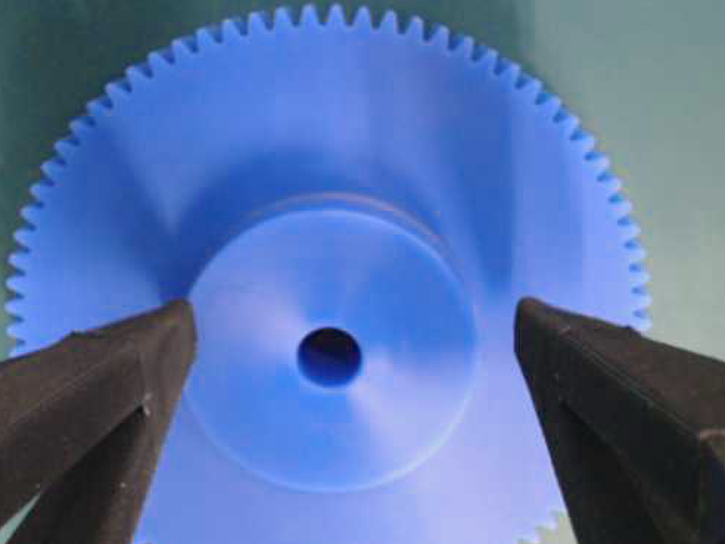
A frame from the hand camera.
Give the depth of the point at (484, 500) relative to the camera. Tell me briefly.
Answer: Measured from the camera, the point at (484, 500) is 19 centimeters away.
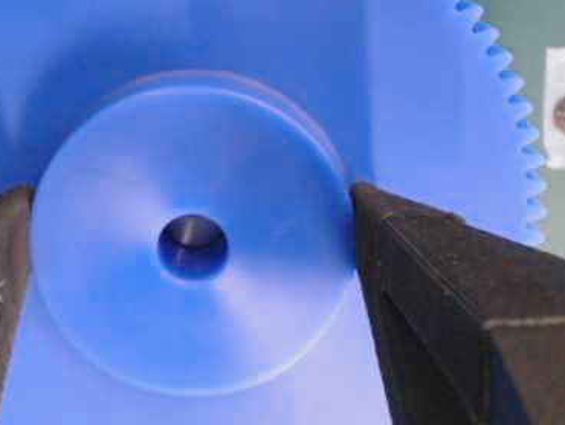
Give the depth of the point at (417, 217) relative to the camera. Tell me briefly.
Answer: Measured from the camera, the point at (417, 217) is 14 centimeters away.
